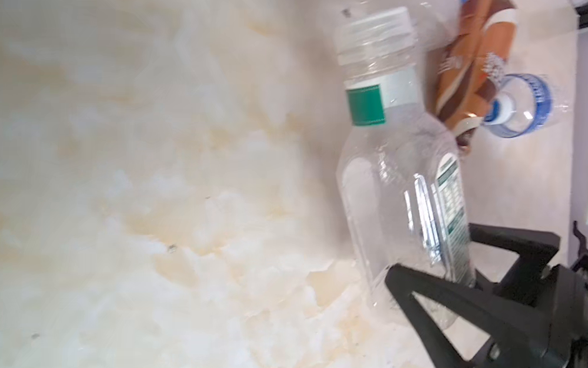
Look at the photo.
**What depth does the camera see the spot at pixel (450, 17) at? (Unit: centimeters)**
30.0 centimeters.

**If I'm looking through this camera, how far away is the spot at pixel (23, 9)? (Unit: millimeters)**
181 millimeters.

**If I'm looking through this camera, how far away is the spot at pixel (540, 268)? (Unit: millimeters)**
222 millimeters.

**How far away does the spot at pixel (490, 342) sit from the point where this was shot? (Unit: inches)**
7.2 inches.

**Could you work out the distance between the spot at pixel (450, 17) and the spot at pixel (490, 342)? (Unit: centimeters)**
22.7 centimeters.

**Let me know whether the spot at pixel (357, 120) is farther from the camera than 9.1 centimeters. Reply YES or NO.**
YES.

